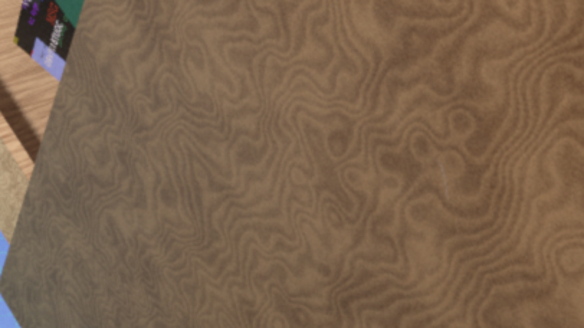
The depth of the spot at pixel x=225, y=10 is 33.7 cm.
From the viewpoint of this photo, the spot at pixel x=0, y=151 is 58.3 cm away.
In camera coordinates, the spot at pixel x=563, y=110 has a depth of 24.6 cm.
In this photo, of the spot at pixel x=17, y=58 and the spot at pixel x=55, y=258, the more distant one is the spot at pixel x=17, y=58.
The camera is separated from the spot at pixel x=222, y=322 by 42.0 cm.
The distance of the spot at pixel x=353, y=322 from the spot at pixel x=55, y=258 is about 23.5 cm.
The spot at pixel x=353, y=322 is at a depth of 34.8 cm.
